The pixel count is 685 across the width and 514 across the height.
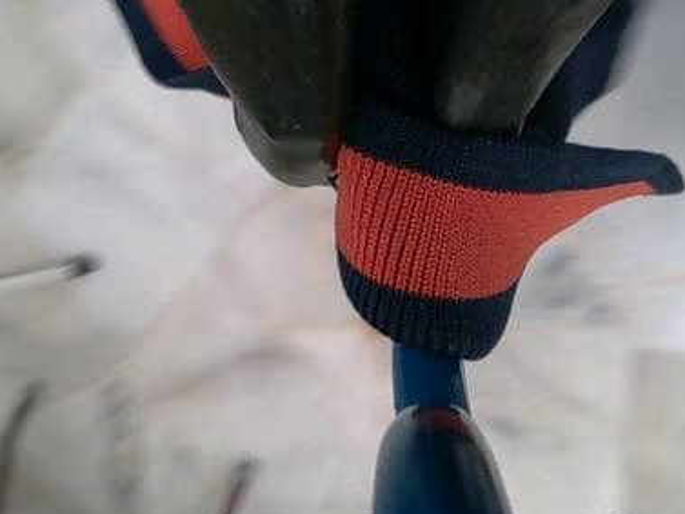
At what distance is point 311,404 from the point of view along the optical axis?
104.4 cm

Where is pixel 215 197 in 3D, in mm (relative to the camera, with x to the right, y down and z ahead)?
(-169, -79, 956)

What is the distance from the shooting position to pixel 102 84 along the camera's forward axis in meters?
0.940

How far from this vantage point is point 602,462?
95.3cm

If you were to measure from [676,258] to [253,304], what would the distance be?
1.757ft

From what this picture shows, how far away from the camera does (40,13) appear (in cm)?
92.6

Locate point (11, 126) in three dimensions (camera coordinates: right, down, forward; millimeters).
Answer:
(-470, -186, 1007)

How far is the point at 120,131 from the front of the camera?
0.959 m

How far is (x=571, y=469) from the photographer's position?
38.21 inches

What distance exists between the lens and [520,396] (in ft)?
3.105

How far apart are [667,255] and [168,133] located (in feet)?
2.057

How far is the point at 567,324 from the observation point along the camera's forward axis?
0.888m

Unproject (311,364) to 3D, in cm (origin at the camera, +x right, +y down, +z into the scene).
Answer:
(-4.3, 15.1, 101.6)

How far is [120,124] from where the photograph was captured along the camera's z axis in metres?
0.954
